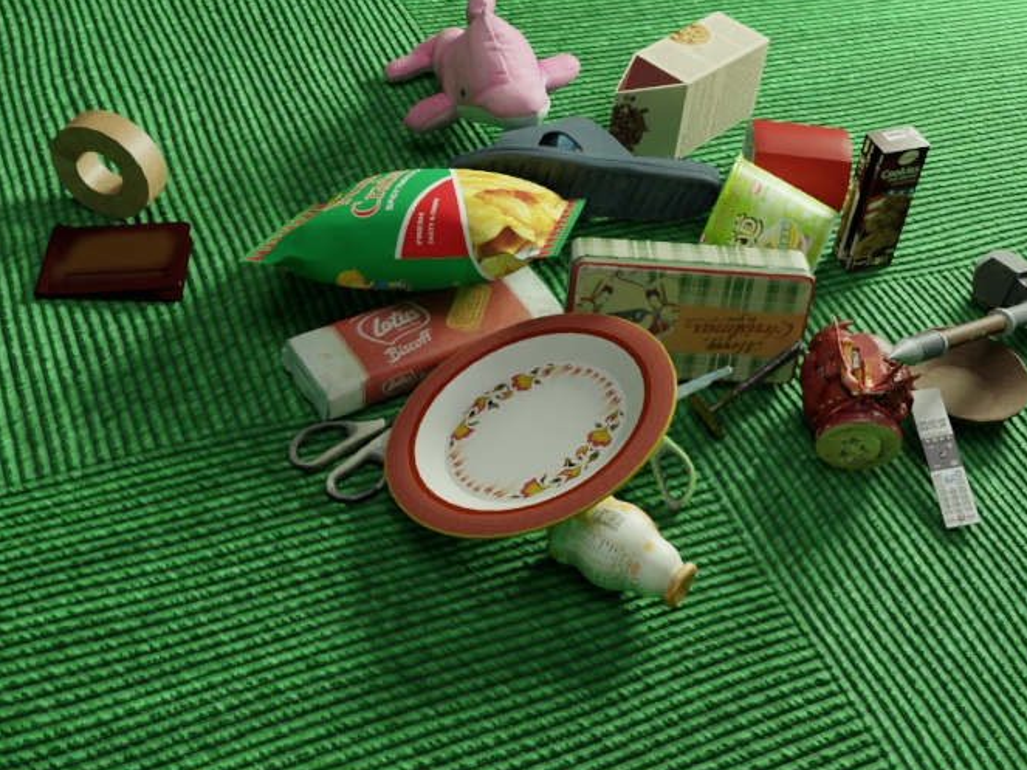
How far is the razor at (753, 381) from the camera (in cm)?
117.6
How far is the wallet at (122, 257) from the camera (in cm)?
120.0
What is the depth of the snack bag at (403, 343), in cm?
117.4
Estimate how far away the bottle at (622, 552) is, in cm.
102.4
